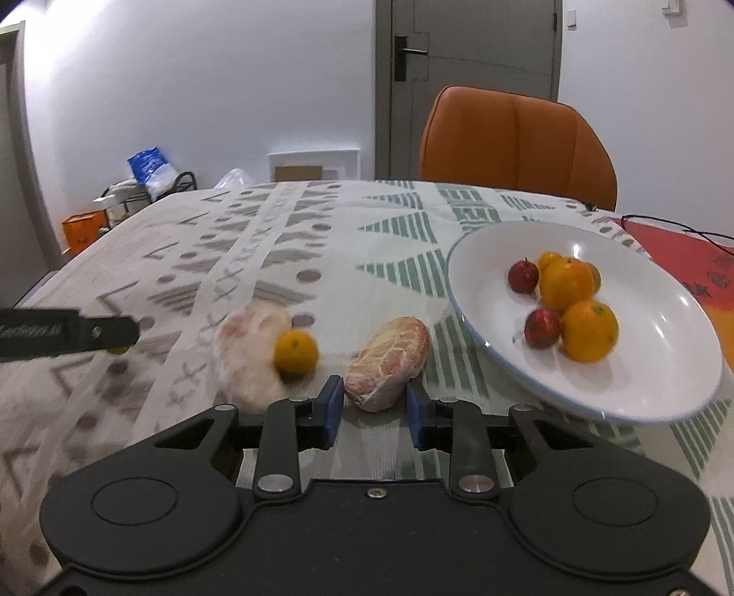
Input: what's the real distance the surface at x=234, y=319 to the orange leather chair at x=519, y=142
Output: 0.718 m
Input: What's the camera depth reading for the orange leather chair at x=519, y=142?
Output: 0.661 m
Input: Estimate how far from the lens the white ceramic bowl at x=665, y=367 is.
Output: 0.166 m
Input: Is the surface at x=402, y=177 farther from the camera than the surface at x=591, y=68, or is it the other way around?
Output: The surface at x=402, y=177
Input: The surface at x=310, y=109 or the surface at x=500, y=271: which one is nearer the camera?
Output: The surface at x=500, y=271
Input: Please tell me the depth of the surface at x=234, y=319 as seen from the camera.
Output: 0.195 m
